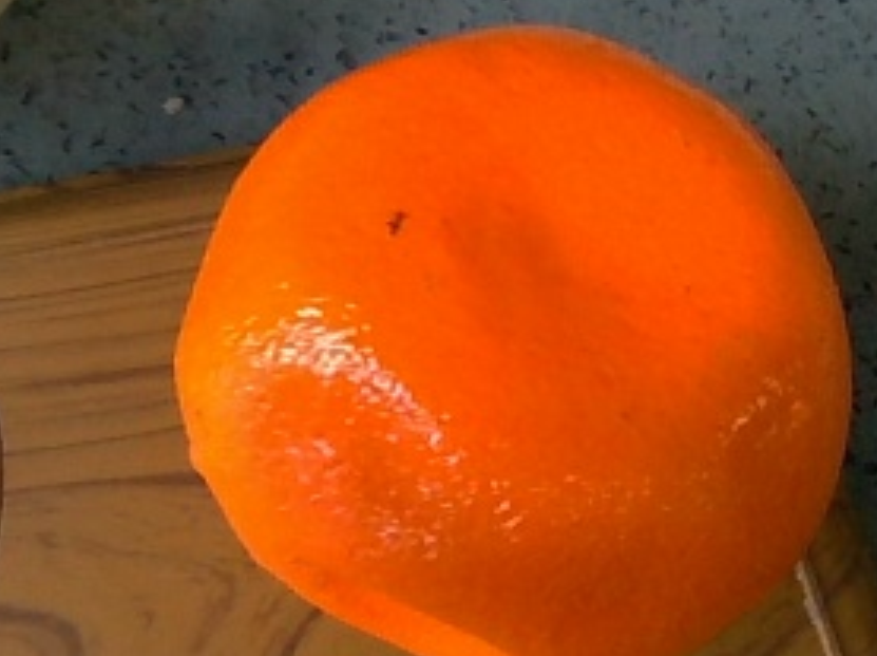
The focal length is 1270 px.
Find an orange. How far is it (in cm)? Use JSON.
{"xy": [517, 347], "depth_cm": 11.6}
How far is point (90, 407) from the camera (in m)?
0.169
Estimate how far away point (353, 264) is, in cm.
11.9
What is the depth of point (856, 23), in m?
0.223
